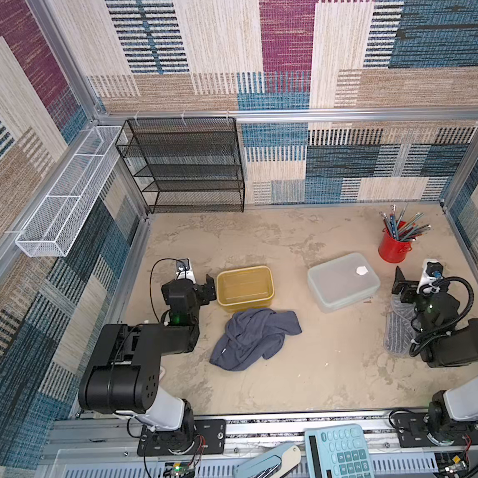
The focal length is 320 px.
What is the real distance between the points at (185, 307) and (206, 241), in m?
0.44
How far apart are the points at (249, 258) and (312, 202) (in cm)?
36.3
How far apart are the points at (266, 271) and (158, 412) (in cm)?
48.9
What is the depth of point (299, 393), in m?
0.81
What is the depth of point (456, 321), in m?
0.69
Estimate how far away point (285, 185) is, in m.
1.20
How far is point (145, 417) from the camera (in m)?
0.52
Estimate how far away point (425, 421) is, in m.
0.76
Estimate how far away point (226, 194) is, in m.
1.22
